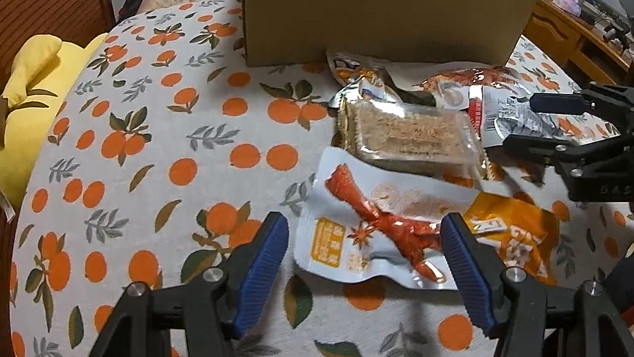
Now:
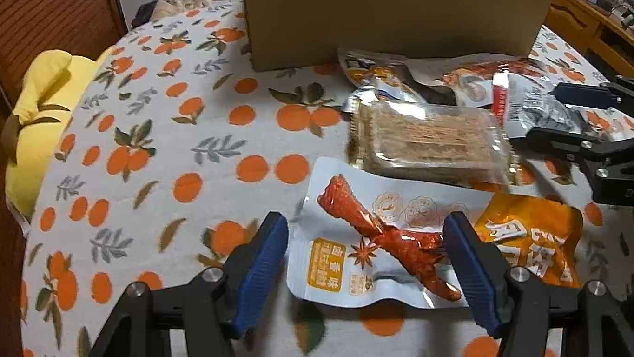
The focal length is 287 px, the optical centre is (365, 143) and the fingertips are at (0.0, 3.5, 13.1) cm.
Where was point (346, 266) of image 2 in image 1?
[345, 246]
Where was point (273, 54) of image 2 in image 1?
[265, 51]
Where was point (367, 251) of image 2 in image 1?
[365, 233]
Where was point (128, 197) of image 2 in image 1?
[124, 179]
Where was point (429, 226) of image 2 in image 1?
[421, 215]
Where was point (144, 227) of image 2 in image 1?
[140, 208]
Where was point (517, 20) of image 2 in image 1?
[496, 30]
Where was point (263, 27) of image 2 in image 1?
[258, 26]
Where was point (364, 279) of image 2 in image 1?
[361, 258]
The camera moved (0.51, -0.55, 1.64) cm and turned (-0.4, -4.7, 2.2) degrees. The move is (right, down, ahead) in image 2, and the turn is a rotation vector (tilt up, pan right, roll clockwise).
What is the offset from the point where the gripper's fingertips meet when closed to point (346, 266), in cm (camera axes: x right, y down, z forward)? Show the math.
In image 1: (345, 246)
Lens distortion: too large to triangulate
Estimated depth ≈ 11.8 cm
Right of the camera ≈ -0.9 cm
Down from the camera ≈ 5.5 cm
From the fingertips = (right, down, depth) - fingertips = (-0.9, 5.5, 11.8) - (0.0, 3.5, 13.1) = (-0.9, 2.0, -1.3) cm
Between the fingers? maybe
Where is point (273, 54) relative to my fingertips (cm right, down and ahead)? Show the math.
In image 1: (265, 51)
Lens distortion: too large to triangulate
Estimated depth ≈ 21.7 cm
Right of the camera ≈ -7.5 cm
Down from the camera ≈ -7.2 cm
From the fingertips = (right, down, depth) - fingertips = (-7.5, -7.2, 21.7) - (0.0, 3.5, 13.1) = (-7.5, -10.7, 8.6) cm
Between the fingers? no
